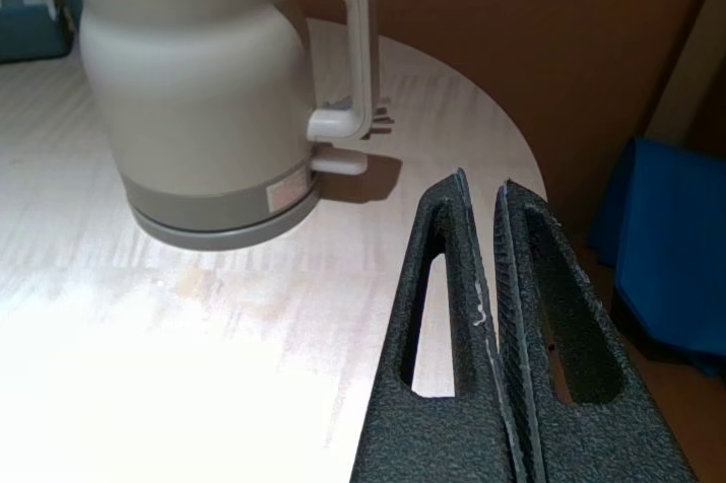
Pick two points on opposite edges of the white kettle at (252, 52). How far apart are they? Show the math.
Physical size ≈ 16.5 cm
Edge pixels: (97, 105), (373, 12)
Size in pixels = √((373 - 97)² + (105 - 12)²) = 291 px
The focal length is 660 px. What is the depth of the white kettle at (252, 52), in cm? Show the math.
Depth = focal length · physical size / size in pixels = 660 · 16.5 / 291 = 37.4 cm
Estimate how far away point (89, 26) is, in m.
0.35
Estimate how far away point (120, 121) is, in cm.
36.8
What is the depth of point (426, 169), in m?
0.49
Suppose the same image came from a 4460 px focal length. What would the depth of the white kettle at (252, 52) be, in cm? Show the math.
Depth = focal length · physical size / size in pixels = 4460 · 16.5 / 291 = 252.9 cm
